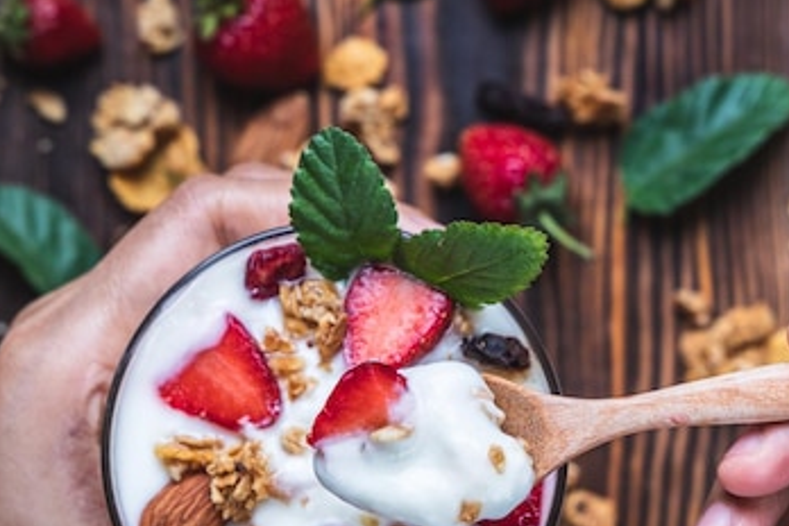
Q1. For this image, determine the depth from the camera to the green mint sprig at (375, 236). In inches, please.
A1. 17.1 inches

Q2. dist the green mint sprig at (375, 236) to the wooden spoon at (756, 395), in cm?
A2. 7.7 centimetres

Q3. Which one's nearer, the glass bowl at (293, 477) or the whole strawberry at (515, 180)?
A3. the glass bowl

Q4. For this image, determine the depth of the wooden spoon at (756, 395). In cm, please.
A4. 44.6 centimetres

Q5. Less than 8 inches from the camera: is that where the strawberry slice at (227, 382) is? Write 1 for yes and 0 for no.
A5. 0

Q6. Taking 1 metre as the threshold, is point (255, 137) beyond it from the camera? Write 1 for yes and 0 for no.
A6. 0

